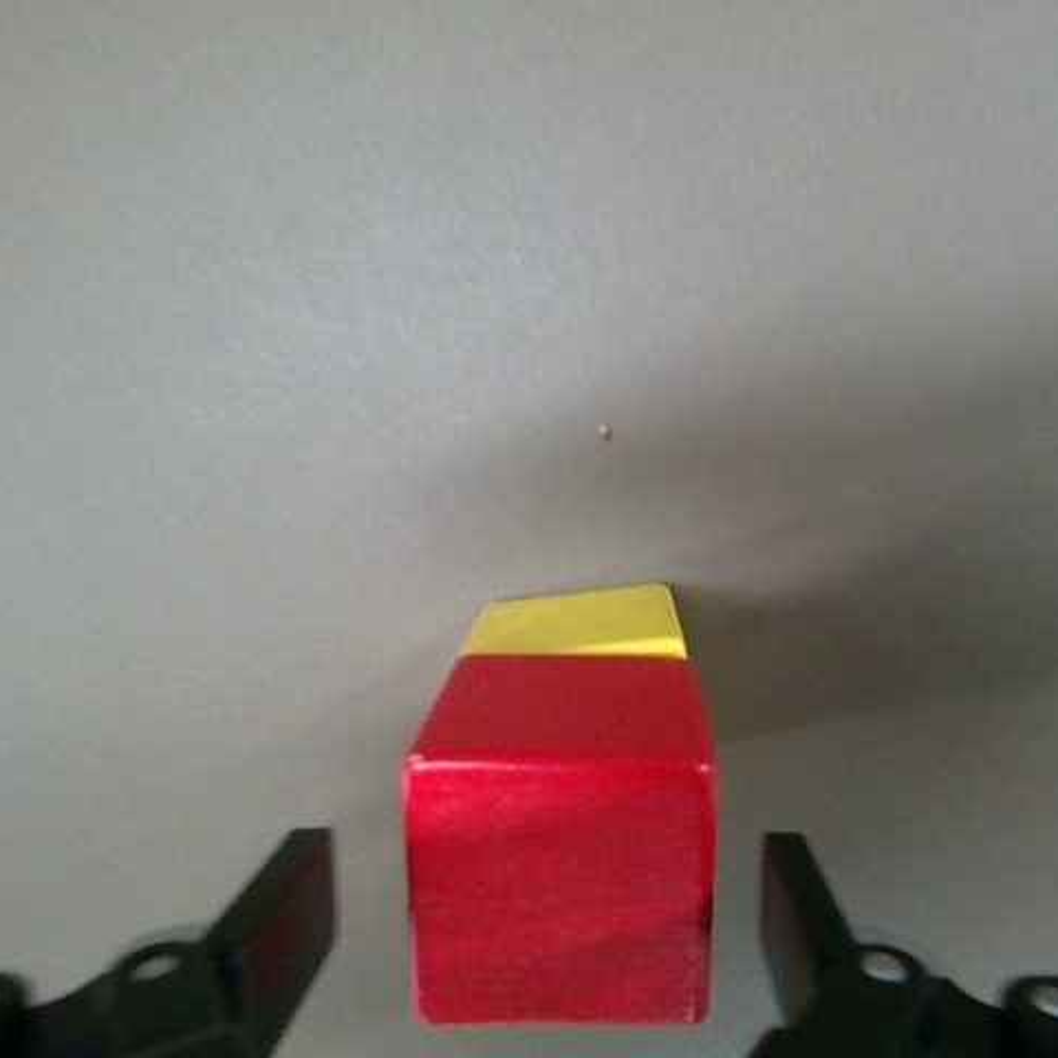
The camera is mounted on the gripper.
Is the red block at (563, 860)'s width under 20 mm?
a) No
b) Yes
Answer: a
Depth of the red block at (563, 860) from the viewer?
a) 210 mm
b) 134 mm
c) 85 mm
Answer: b
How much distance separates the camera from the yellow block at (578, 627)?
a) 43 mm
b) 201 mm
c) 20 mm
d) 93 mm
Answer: b
